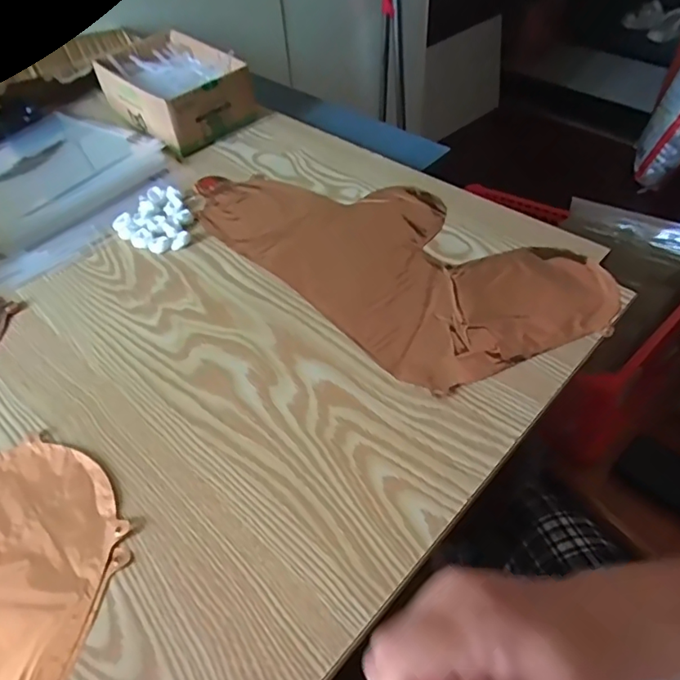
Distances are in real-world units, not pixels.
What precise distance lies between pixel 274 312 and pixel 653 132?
2.04 meters

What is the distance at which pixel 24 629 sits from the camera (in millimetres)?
321

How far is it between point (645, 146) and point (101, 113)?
1.93 meters

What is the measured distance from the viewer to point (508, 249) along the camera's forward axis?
0.53m

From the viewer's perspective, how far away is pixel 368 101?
1.37 m

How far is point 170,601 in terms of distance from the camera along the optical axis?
1.075 feet

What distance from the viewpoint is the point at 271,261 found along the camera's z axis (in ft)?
1.77

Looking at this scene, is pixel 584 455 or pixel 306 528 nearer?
pixel 306 528

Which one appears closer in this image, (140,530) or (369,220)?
(140,530)

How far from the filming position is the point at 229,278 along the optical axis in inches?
20.67

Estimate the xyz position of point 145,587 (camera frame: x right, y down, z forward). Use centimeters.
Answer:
(-12.0, 15.3, 33.4)

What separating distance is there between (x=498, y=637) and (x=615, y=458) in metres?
0.58

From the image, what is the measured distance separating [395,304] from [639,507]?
0.45 m

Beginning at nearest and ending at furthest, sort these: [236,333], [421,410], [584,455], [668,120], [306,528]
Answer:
1. [306,528]
2. [421,410]
3. [236,333]
4. [584,455]
5. [668,120]

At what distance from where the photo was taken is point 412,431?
1.289ft

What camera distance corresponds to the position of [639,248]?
83.7 cm

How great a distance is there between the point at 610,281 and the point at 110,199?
0.54m

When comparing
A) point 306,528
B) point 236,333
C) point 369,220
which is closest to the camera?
point 306,528

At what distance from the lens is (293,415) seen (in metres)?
0.41

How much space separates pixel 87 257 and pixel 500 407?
437mm

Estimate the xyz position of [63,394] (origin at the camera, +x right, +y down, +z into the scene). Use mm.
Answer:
(-226, 44, 442)

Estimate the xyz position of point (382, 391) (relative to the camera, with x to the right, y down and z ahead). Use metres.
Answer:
(0.033, 0.040, 0.419)

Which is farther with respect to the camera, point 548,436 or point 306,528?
point 548,436
